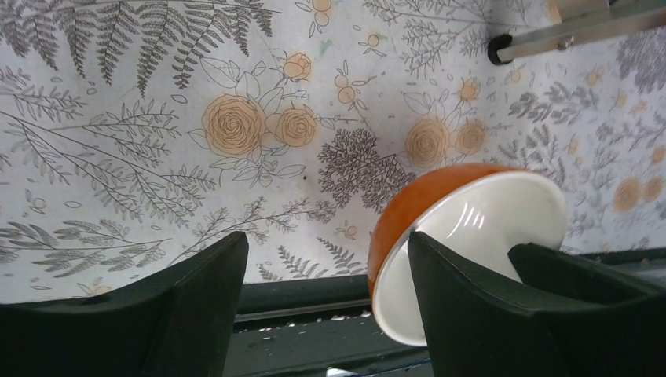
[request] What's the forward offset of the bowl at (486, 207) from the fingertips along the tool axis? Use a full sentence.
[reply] In the pointing direction, the distance still to close between the jaws and the bowl at (486, 207) is 44 millimetres.
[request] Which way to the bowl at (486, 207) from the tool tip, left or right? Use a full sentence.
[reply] To bring the tool in line with the bowl at (486, 207), nudge it right.
